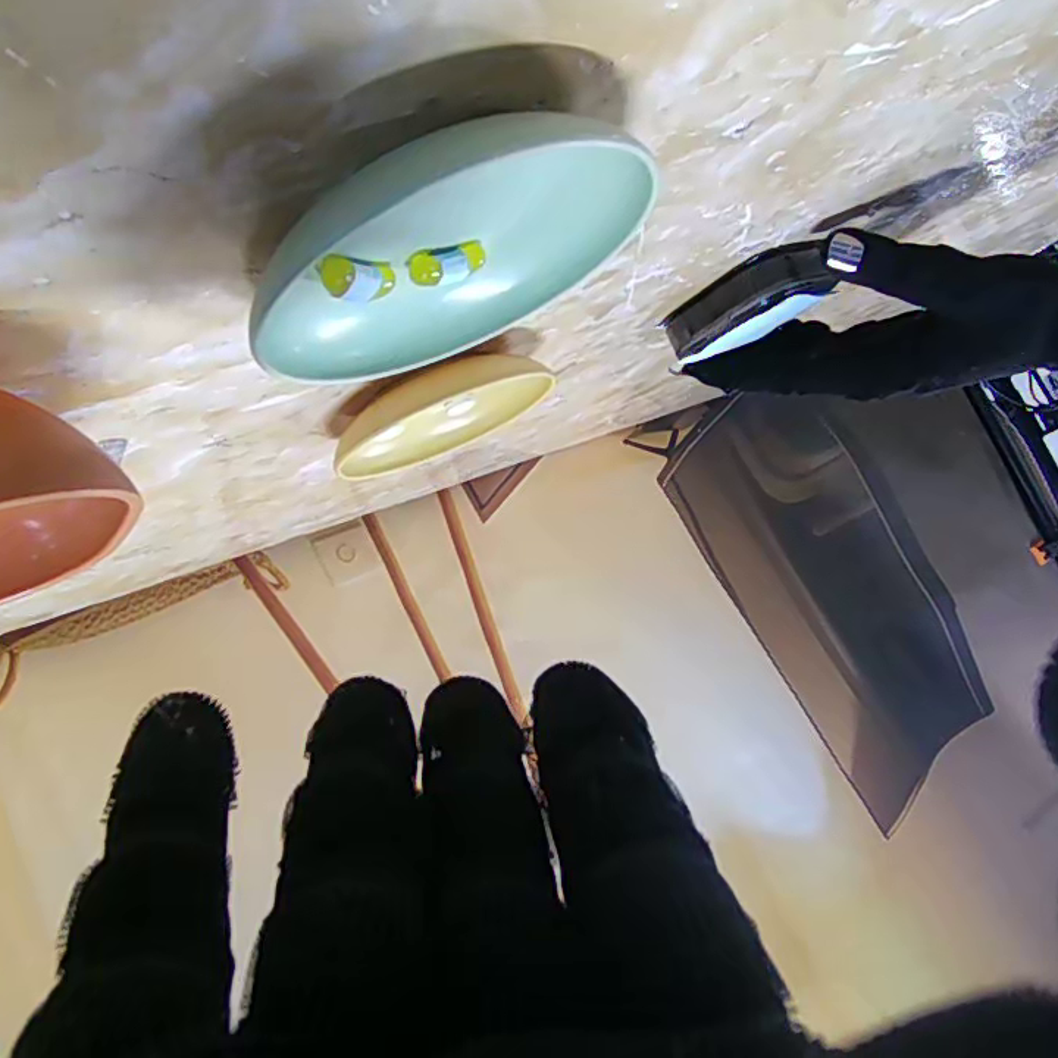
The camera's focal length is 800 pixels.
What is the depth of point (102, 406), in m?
0.219
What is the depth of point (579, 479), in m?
0.731
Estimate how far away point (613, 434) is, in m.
0.778
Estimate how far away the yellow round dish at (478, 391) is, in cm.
31.4
